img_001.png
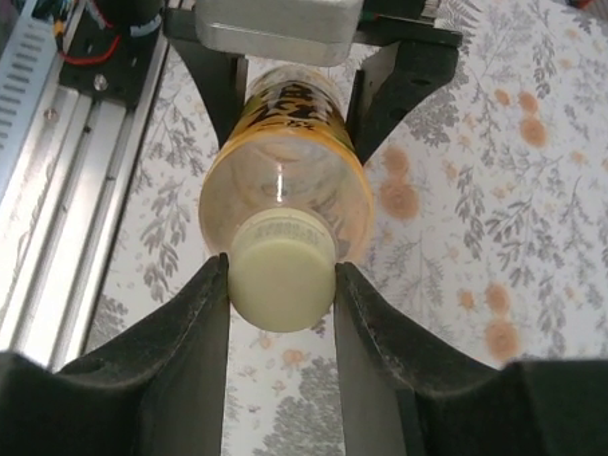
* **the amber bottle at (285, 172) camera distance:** 17 centimetres
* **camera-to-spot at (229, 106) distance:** 23 centimetres
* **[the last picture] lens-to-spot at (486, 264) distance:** 55 centimetres
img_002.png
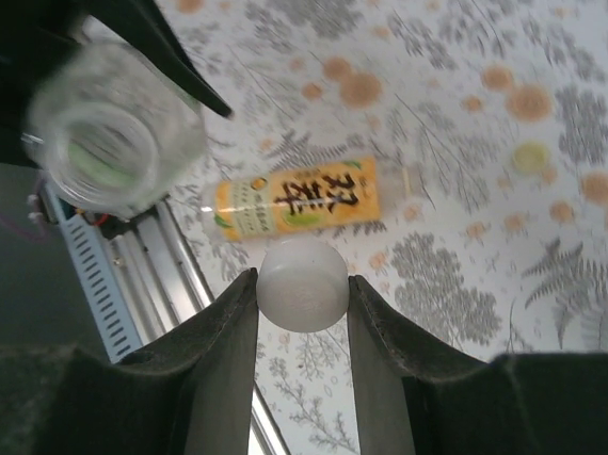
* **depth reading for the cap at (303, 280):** 13 centimetres
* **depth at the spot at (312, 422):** 39 centimetres
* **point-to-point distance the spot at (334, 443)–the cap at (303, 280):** 30 centimetres
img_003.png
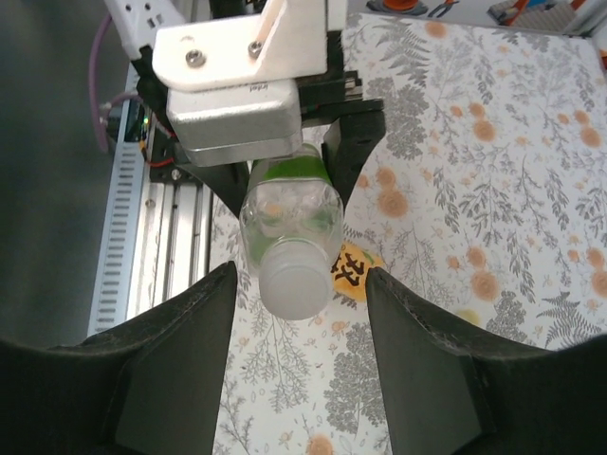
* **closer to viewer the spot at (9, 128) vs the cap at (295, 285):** The cap at (295, 285)
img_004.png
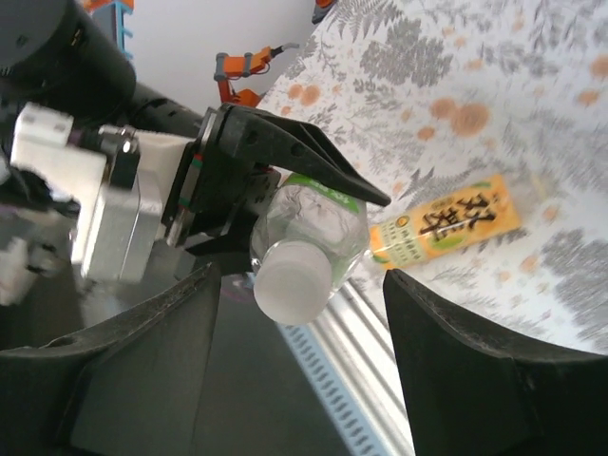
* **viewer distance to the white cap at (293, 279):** 15 centimetres
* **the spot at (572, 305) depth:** 36 centimetres
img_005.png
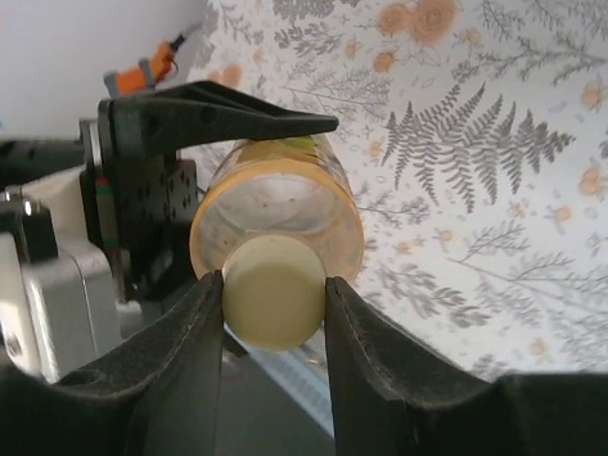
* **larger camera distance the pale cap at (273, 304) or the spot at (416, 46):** The spot at (416, 46)
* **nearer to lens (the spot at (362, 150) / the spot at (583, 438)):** The spot at (583, 438)
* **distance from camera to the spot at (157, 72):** 74 centimetres
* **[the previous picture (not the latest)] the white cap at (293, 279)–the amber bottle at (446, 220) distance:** 29 centimetres
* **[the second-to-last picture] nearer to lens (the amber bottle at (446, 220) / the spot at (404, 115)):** The amber bottle at (446, 220)
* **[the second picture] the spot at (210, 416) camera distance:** 7 centimetres
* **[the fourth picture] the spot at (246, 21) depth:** 68 centimetres
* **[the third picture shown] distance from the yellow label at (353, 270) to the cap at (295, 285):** 30 centimetres
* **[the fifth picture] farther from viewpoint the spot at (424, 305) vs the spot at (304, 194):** The spot at (424, 305)
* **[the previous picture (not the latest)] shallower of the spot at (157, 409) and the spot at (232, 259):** The spot at (157, 409)
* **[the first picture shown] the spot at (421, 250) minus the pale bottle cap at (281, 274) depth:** 39 centimetres
